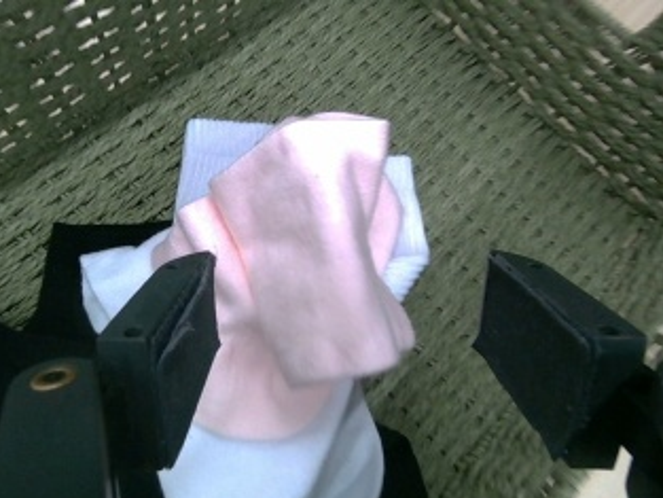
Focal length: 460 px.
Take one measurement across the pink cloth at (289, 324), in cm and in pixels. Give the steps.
Actual size ≈ 10.5 cm
Endpoints: (262, 140), (305, 425)
Apparent size = √((305 − 262)² + (425 − 140)²) = 288 px
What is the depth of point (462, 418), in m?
0.216
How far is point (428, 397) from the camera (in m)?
0.216
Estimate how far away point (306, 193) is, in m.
0.142
